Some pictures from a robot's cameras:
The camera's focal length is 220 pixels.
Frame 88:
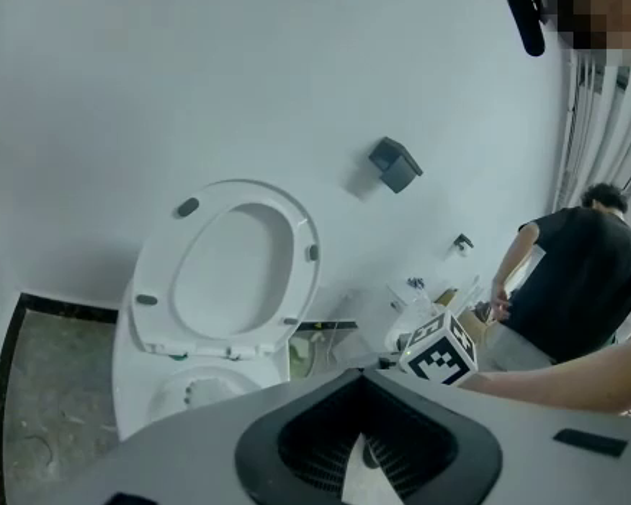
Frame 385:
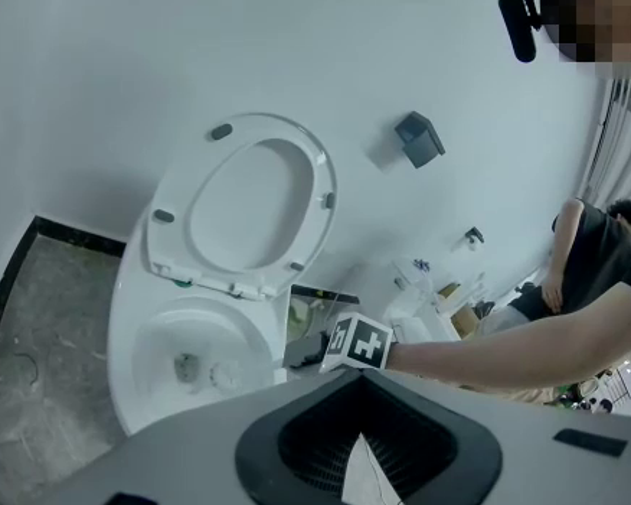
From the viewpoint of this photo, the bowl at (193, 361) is 605 mm away.
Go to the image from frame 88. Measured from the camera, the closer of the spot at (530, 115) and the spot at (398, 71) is the spot at (398, 71).
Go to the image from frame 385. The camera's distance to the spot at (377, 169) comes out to 847 mm.
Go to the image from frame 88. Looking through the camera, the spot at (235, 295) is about 489 mm away.
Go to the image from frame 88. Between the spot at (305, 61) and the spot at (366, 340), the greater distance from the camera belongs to the spot at (366, 340).
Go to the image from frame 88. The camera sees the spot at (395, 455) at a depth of 69 mm.
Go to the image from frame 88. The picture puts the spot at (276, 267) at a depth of 497 mm.
